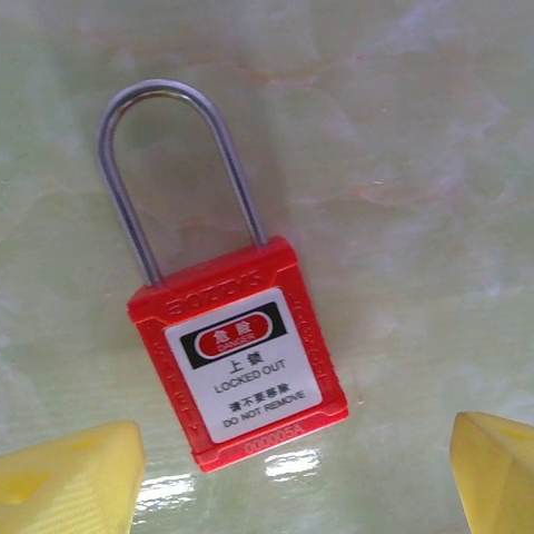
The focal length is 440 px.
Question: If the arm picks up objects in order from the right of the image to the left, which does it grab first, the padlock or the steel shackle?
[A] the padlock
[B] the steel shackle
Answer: A

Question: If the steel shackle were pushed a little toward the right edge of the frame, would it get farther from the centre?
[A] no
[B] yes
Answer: A

